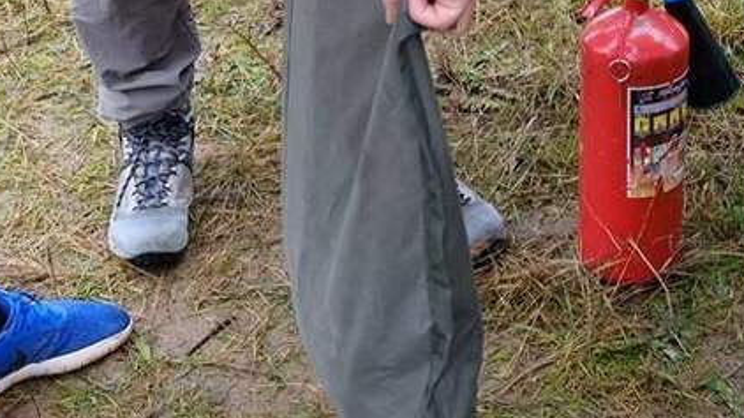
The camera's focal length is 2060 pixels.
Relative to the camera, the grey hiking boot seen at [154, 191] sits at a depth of 2.885 m.
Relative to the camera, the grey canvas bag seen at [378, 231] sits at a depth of 2.188 m.
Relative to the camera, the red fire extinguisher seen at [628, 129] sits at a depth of 2.595 m.
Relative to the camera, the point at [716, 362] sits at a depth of 2.570 m.
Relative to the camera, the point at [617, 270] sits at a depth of 2.680 m.
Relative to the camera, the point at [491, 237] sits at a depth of 2.783 m.
